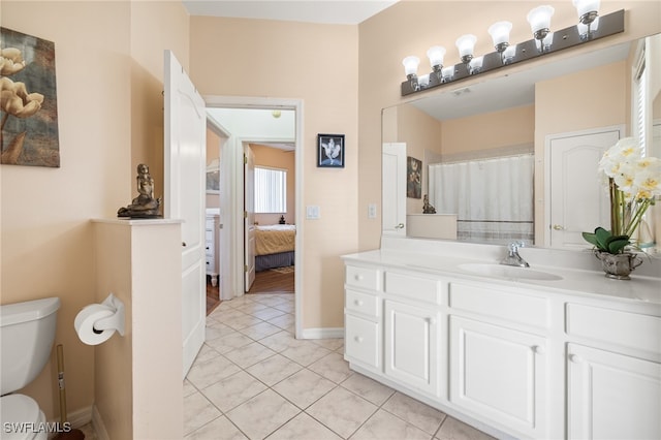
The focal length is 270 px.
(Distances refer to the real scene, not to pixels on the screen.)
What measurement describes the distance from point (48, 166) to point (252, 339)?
1821 millimetres

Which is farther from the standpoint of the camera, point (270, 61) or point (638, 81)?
point (270, 61)

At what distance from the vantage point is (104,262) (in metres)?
1.30

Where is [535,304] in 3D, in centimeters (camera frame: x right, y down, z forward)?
(88, 36, 117)

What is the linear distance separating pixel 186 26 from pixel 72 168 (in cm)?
157

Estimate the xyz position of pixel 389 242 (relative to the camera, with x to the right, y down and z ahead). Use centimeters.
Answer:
(48, 18, 222)

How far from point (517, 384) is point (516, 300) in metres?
0.37

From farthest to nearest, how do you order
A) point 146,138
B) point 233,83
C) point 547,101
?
point 233,83 → point 146,138 → point 547,101

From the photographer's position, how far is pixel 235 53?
233cm

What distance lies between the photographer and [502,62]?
1642 mm

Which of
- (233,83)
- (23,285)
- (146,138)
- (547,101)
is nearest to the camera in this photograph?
(23,285)

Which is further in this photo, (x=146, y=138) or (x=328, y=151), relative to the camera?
(x=328, y=151)

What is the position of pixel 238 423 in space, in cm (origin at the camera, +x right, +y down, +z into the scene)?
(-49, 107, 145)

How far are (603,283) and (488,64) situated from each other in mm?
1351

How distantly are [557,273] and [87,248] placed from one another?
246 cm

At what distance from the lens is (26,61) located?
1.25 m

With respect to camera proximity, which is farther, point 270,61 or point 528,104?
point 270,61

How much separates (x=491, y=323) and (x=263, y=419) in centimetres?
127

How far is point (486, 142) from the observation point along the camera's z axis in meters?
1.75

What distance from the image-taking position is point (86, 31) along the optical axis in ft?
4.73

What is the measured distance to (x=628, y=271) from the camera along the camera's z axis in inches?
48.1

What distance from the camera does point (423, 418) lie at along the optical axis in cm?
148

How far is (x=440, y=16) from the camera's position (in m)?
1.92
